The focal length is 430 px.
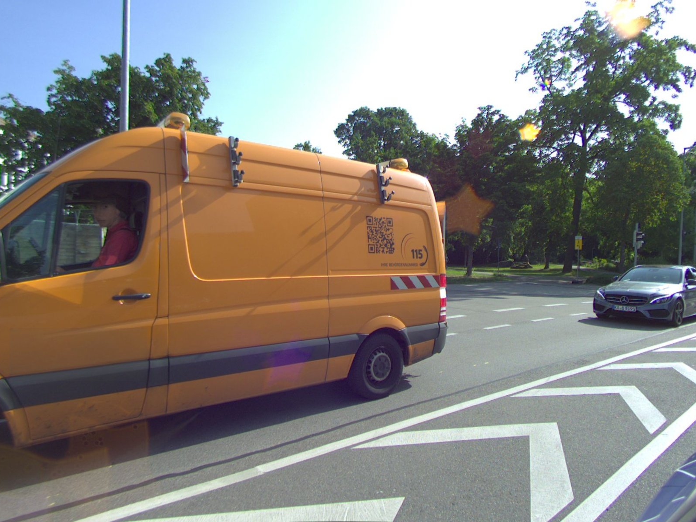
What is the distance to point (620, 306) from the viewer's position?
10735 mm

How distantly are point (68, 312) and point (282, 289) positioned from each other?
1673 mm

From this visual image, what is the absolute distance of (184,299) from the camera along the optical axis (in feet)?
11.3

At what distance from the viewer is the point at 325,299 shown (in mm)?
4270

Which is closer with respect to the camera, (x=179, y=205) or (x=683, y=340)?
(x=179, y=205)

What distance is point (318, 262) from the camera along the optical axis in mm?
4262

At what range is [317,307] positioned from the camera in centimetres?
420

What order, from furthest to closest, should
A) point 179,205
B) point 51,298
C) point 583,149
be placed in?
point 583,149, point 179,205, point 51,298

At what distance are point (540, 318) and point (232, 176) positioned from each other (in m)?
9.58

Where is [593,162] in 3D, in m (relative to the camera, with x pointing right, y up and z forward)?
(18.63, 7.19, 32.98)

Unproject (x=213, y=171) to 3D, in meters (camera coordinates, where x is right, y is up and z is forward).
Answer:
(-1.16, 0.74, 3.70)

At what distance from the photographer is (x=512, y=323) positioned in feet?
32.6

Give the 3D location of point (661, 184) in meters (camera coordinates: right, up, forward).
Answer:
(19.04, 4.47, 26.40)

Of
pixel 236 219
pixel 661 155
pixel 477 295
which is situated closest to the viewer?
pixel 236 219

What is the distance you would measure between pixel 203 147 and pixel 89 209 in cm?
101

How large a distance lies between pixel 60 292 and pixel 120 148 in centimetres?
112

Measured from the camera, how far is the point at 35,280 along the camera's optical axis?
2854 millimetres

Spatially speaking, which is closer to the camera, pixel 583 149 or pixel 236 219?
pixel 236 219

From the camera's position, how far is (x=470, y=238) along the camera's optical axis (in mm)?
31179

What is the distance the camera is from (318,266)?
14.0 feet

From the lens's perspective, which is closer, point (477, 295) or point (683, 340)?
point (683, 340)

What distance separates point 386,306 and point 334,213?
3.78 feet

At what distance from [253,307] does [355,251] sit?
4.24 feet
